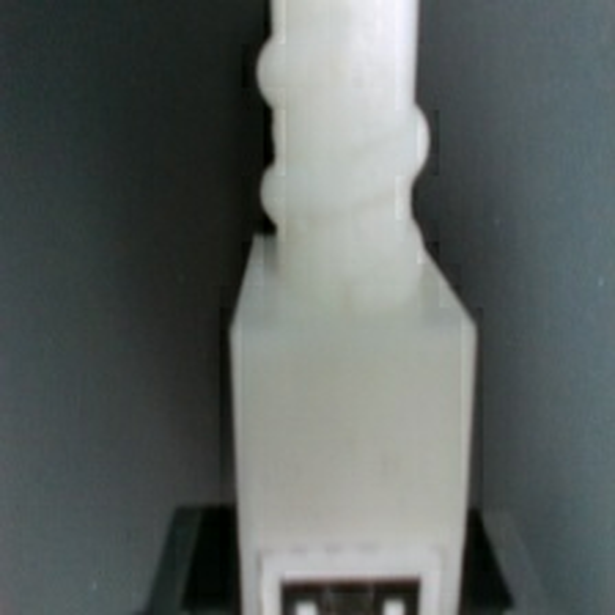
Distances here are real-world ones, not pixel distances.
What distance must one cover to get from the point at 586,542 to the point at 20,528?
125 mm

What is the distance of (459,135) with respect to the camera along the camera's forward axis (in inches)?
3.17

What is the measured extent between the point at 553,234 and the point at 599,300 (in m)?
0.014

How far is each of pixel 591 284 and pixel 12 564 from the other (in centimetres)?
12.6

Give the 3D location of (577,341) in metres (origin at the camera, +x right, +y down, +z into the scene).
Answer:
(0.054, 0.005, 0.089)

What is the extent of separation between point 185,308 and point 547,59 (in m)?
0.072

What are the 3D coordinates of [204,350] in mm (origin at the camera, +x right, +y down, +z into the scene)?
(-21, 5, 87)

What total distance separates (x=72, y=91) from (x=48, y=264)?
19mm

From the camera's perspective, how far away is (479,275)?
0.086m

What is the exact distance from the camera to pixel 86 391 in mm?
87

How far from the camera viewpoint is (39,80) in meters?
0.076

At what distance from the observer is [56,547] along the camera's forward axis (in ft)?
0.309

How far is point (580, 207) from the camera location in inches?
3.30

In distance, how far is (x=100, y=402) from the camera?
0.289 feet

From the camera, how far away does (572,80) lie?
79 millimetres

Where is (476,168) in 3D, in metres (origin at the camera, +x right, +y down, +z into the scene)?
(0.031, -0.014, 0.082)

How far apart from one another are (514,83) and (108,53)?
7.2cm

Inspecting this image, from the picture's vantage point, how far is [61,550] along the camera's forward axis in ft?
0.309
